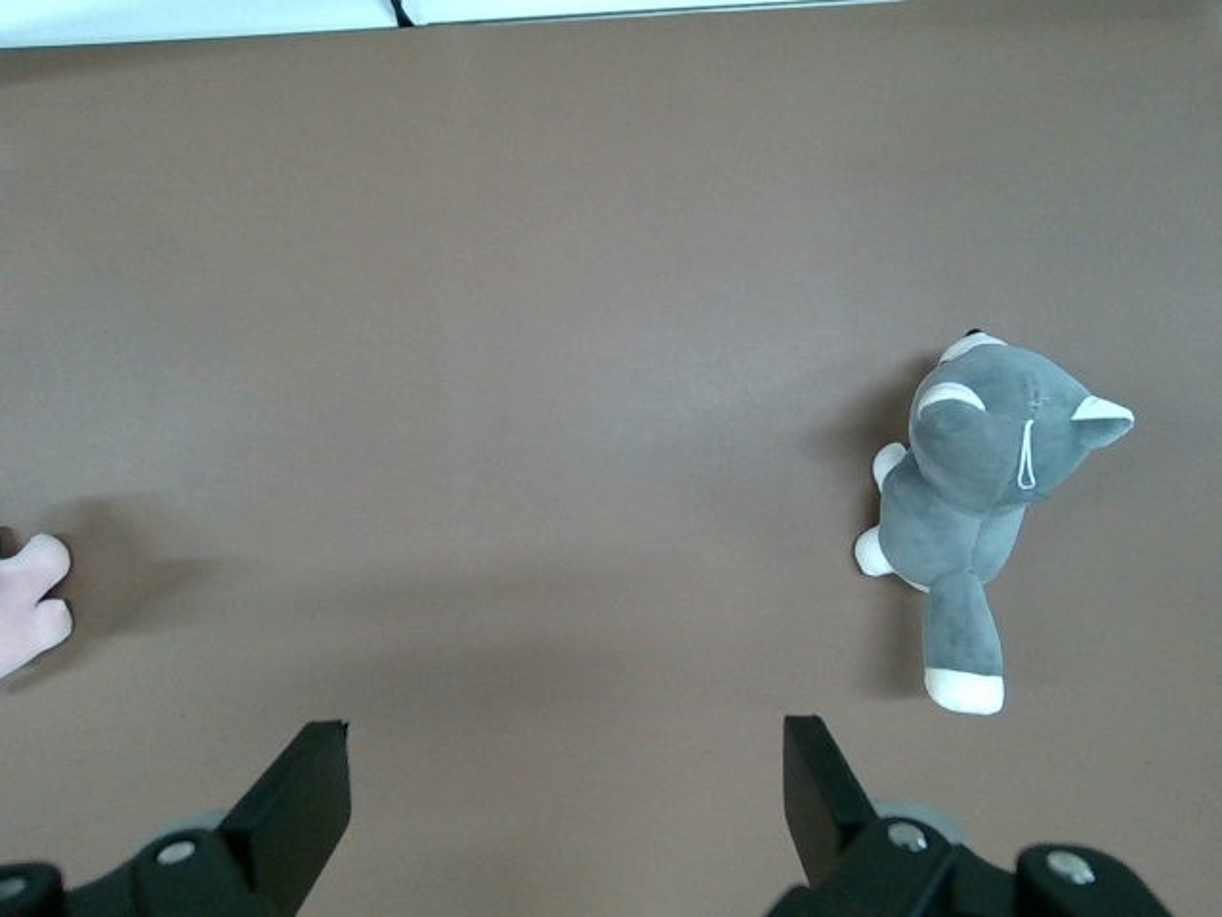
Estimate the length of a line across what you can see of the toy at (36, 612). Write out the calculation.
Actual size ≈ 9.7 cm
Edges: (36, 537), (36, 656)
Apparent size = 656 - 537 = 119 px
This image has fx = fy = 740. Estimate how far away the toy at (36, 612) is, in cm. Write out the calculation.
Distance = focal length × actual size / apparent size = 740 × 9.7 / 119 = 60.3 cm
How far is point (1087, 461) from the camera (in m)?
0.624
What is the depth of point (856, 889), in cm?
9.2
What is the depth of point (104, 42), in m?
0.625
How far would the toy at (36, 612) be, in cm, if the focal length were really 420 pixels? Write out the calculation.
Distance = focal length × actual size / apparent size = 420 × 9.7 / 119 = 34.2 cm
